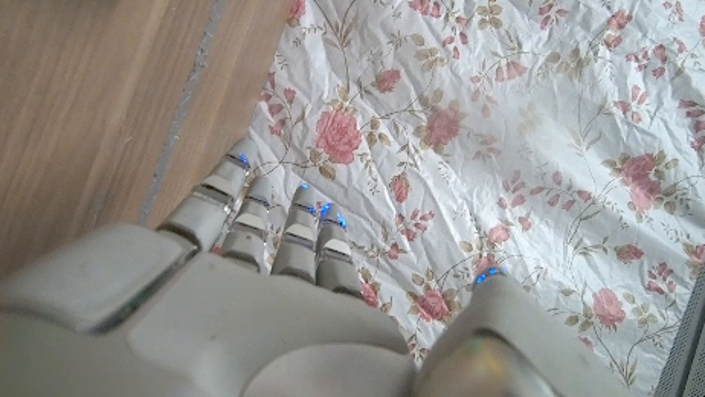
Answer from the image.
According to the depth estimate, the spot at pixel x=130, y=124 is 0.22 m from the camera.
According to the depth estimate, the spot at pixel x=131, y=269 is 0.06 m from the camera.
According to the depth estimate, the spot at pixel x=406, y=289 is 0.58 m from the camera.
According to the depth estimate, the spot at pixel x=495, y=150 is 0.59 m from the camera.
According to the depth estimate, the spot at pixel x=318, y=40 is 0.56 m from the camera.
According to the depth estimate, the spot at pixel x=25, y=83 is 0.13 m from the camera.
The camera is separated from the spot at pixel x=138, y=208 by 0.26 m.
